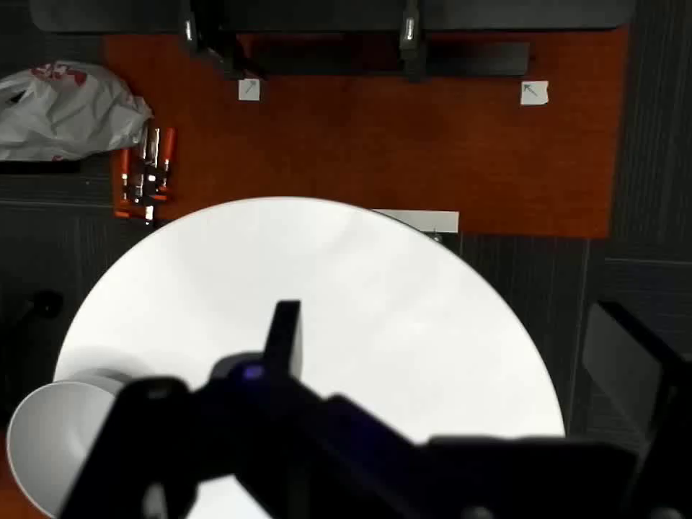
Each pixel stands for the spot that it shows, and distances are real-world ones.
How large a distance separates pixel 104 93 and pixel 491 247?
0.994 meters

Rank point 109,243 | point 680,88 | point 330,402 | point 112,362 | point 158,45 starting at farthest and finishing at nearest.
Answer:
point 109,243, point 158,45, point 680,88, point 112,362, point 330,402

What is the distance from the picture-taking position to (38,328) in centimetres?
152.7

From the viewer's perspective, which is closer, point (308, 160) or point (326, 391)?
point (326, 391)

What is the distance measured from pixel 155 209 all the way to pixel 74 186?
0.247 m

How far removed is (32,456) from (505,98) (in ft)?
3.733

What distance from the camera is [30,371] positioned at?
5.110ft

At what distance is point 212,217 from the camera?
0.576m

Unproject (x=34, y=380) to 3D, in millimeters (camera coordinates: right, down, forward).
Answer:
(-924, 360, 1561)

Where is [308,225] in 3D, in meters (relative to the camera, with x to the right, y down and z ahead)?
(-0.040, -0.036, 0.563)

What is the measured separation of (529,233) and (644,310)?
0.333 metres

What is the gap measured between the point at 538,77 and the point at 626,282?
0.531m

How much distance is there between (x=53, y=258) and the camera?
1.482 metres

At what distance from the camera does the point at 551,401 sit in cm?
56.4

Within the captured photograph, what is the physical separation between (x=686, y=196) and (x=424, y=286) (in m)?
0.982

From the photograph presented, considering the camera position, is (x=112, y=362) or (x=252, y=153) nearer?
(x=112, y=362)

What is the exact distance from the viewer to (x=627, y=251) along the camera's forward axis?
1.263 m

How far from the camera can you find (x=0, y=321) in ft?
5.055

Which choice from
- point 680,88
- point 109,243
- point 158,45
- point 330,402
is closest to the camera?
point 330,402

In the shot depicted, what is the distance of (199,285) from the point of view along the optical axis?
1.940 feet

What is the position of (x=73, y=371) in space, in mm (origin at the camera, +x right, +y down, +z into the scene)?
(-328, 135, 635)

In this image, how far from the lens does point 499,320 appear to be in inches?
21.91

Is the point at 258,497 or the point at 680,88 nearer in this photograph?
the point at 258,497
